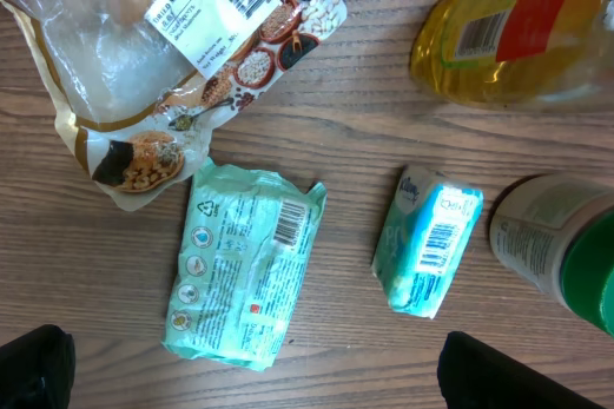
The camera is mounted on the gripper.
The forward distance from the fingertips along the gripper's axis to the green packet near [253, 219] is 12.3 centimeters.
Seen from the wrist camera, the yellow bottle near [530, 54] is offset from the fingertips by 9.3 centimeters right.
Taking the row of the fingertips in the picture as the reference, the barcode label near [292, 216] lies above it.
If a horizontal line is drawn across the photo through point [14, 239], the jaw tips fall below it.
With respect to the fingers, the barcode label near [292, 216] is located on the right.
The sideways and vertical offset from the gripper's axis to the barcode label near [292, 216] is 2.3 centimeters right and 2.6 centimeters down.
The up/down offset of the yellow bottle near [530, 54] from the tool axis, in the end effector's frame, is 6.4 centimeters up.
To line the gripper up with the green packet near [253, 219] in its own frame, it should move 0.1 centimeters right and 2.7 centimeters down.
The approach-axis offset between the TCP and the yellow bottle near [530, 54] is 6.7 centimeters.
